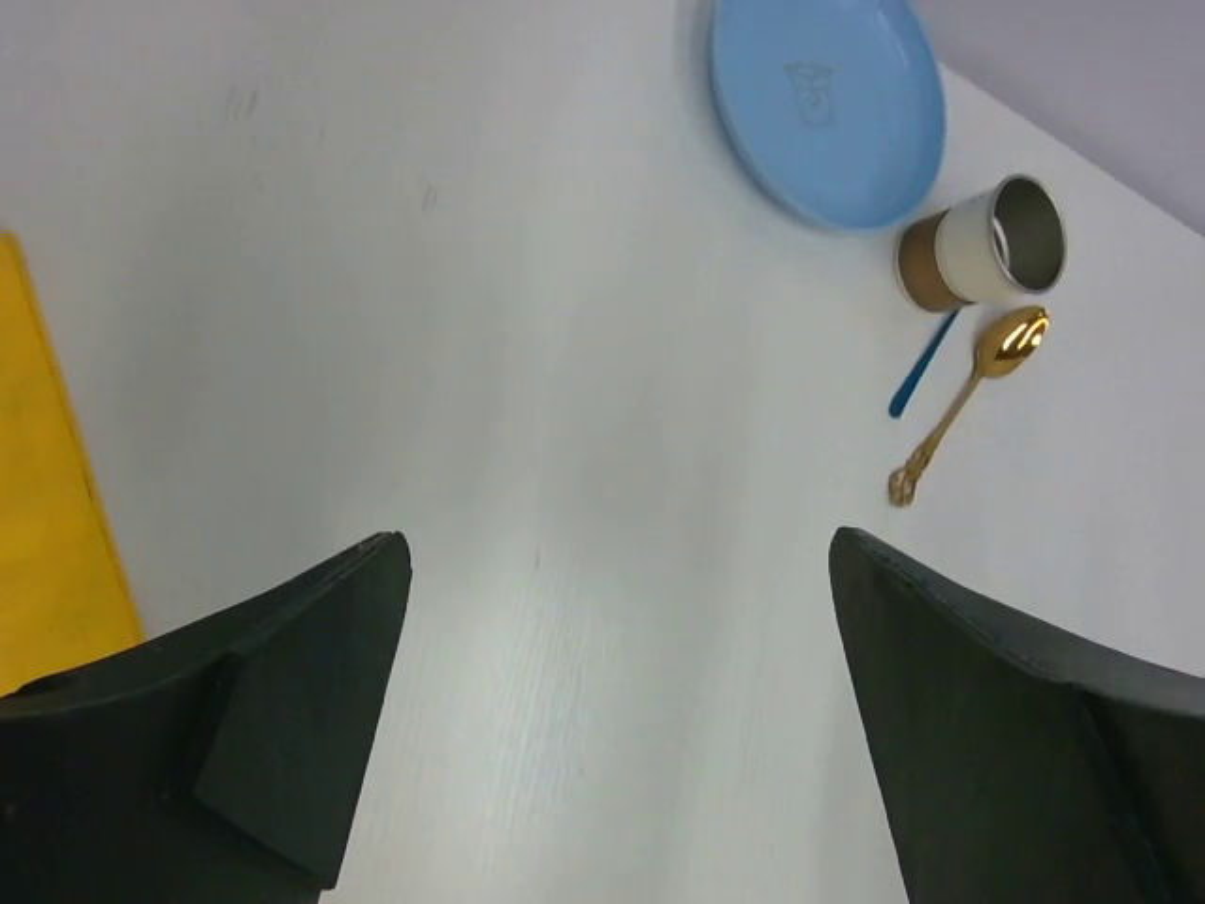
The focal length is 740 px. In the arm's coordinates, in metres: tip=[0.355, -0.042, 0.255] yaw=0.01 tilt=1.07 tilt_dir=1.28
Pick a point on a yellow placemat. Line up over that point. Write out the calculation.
Yellow placemat: pixel (68, 616)
Spot straight below the gripper: (392, 544)
Gap right in the image ~ -0.128 m
Gap up in the image ~ -0.030 m
Image right, in the arm's axes = (cos(yaw), sin(yaw)) = (cos(0.01), sin(0.01)) = (1.000, 0.010)
Image up, in the arm's axes = (-sin(yaw), cos(yaw)) = (-0.010, 1.000)
Move = gap right * image right + gap up * image up = -0.128 * (1.000, 0.010) + (-0.030) * (-0.010, 1.000) = (-0.128, -0.031) m
New position = tip + move = (0.355, -0.042) + (-0.128, -0.031) = (0.227, -0.073) m
Distance to move = sqrt((-0.128)**2 + (-0.031)**2) = 0.132 m
Lined up before moving (within 0.02 m)? 0.132 >= 0.02, so no
